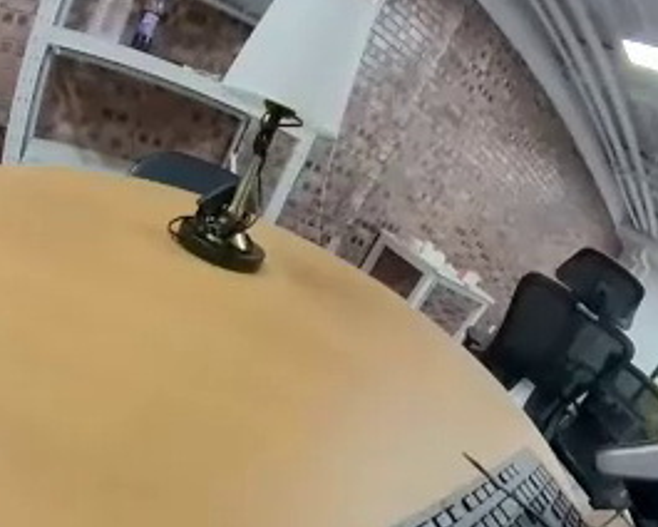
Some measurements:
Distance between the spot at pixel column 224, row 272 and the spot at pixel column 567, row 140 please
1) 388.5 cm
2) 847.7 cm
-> 1) 388.5 cm
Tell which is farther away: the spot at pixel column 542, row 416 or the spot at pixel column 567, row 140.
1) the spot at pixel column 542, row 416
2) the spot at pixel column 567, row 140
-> 2) the spot at pixel column 567, row 140
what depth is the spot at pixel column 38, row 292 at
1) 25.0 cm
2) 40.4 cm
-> 1) 25.0 cm
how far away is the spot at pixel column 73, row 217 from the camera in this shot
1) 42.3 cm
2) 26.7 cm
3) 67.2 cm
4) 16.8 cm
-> 1) 42.3 cm
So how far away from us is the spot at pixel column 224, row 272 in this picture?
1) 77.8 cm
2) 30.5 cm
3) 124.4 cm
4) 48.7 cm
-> 4) 48.7 cm
